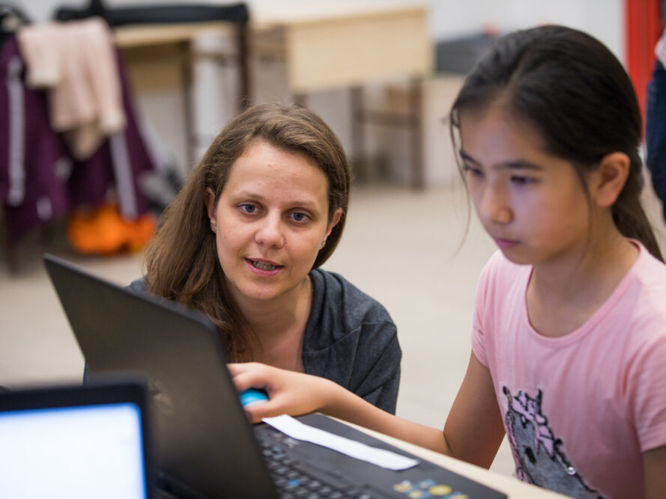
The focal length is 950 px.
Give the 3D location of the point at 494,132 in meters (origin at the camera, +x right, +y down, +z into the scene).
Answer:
(0.15, -0.11, 0.91)

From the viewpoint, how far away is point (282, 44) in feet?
14.9

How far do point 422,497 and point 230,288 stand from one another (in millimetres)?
580

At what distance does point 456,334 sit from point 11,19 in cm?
257

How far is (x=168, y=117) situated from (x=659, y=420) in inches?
165

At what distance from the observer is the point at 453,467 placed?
3.07ft

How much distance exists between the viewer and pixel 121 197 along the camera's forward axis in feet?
12.6

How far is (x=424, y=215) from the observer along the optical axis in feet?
14.6

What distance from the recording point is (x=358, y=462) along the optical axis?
0.93 m

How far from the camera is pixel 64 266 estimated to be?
968mm

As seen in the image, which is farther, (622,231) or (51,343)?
(51,343)

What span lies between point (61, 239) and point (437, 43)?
233cm

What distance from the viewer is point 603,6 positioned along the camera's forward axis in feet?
16.8

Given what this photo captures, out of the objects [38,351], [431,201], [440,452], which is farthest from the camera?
[431,201]

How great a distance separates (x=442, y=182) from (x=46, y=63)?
2274 mm

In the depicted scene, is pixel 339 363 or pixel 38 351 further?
pixel 38 351

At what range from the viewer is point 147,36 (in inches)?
164

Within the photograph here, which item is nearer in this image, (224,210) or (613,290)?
(613,290)

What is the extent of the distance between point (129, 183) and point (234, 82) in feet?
4.26

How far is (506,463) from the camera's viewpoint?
7.02ft

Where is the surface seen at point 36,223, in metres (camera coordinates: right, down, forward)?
(-1.17, -0.10, 3.73)

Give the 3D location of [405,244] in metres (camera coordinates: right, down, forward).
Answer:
(0.31, -0.02, 4.02)

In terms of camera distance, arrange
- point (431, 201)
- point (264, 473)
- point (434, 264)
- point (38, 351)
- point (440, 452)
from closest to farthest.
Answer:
point (264, 473) < point (440, 452) < point (38, 351) < point (434, 264) < point (431, 201)
